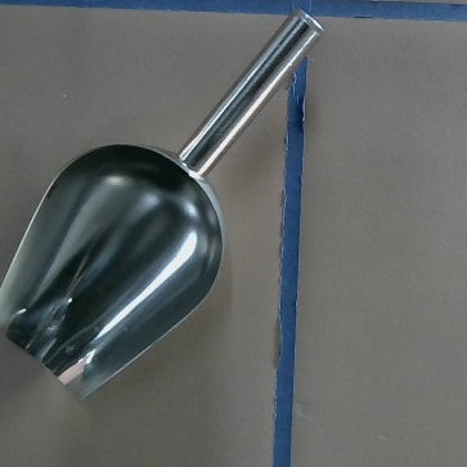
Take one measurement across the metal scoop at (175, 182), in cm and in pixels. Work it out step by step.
Actual span ≈ 22.9 cm
Edge pixels: (32, 354), (313, 20)
Span in the image = √((313 − 32)² + (354 − 20)²) = 436 px
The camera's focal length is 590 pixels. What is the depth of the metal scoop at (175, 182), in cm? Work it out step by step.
Depth = focal length × actual span ÷ span in the image = 590 × 22.9 ÷ 436 = 31.0 cm
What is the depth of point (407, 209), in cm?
34.7
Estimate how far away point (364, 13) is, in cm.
34.7
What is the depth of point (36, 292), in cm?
31.4
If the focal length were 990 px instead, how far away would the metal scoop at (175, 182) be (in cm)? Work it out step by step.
Depth = focal length × actual span ÷ span in the image = 990 × 22.9 ÷ 436 = 52.0 cm
